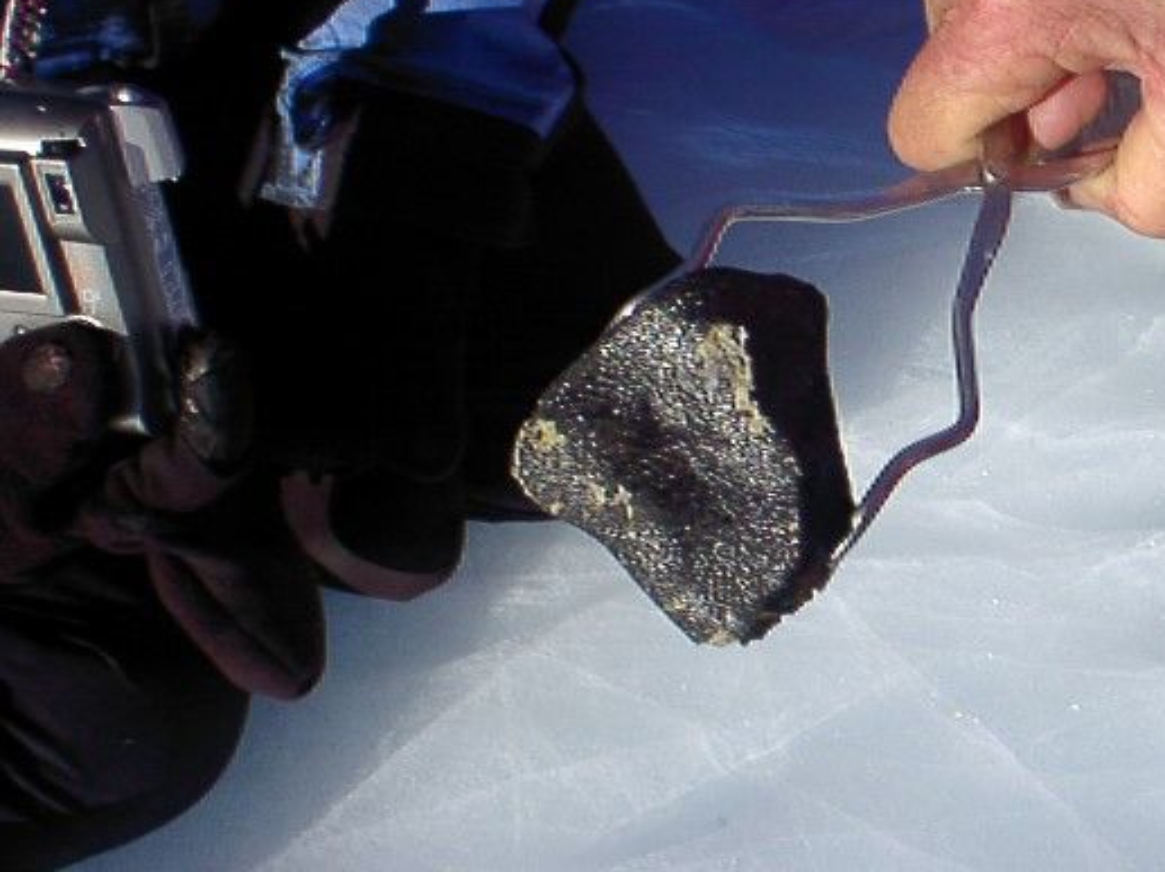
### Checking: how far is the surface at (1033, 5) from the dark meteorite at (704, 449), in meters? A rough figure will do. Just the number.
0.13

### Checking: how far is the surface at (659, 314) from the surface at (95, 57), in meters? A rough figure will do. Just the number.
0.22

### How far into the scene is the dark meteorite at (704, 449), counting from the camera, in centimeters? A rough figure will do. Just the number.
54

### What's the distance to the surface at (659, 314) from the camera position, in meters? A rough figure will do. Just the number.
0.53

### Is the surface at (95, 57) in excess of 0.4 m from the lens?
Yes.

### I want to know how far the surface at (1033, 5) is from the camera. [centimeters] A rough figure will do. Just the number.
54

